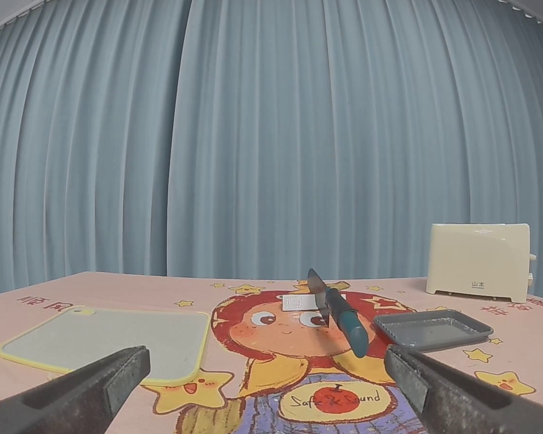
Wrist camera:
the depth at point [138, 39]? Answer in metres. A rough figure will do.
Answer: approx. 1.20 m
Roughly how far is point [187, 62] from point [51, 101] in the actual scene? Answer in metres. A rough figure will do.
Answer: approx. 0.99 m
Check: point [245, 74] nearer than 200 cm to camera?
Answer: yes
